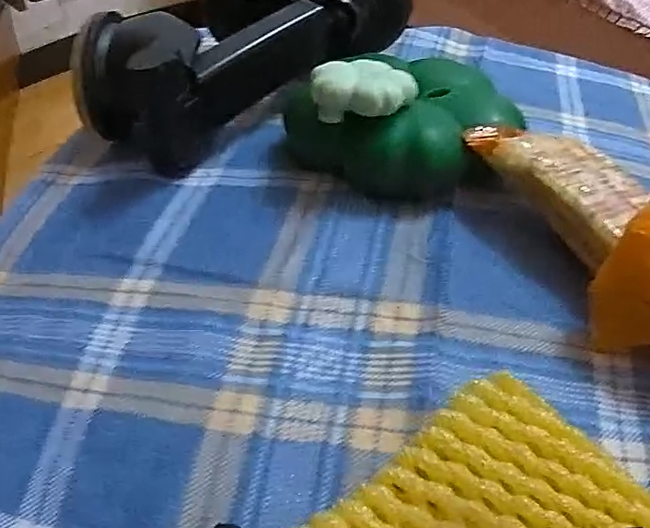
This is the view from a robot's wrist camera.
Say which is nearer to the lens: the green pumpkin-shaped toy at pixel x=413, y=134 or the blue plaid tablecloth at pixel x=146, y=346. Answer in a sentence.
Between the green pumpkin-shaped toy at pixel x=413, y=134 and the blue plaid tablecloth at pixel x=146, y=346, the lens is nearest to the blue plaid tablecloth.

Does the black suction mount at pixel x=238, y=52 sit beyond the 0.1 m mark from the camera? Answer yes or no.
Yes.

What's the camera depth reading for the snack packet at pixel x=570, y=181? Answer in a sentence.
In this image, the depth of the snack packet at pixel x=570, y=181 is roughly 0.174 m.

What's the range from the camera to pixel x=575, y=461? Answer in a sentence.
Relative to the camera, pixel x=575, y=461 sits at a depth of 0.112 m.

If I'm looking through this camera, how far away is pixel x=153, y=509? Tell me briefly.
The photo places pixel x=153, y=509 at a depth of 0.126 m.

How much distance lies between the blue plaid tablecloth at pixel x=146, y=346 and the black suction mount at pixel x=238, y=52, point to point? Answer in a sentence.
Taking depth into account, the blue plaid tablecloth at pixel x=146, y=346 and the black suction mount at pixel x=238, y=52 are 0.124 m apart.

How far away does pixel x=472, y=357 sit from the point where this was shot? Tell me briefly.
Along the camera's viewing axis, pixel x=472, y=357 is 0.154 m out.

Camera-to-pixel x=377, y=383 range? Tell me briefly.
The depth of pixel x=377, y=383 is 0.150 m.

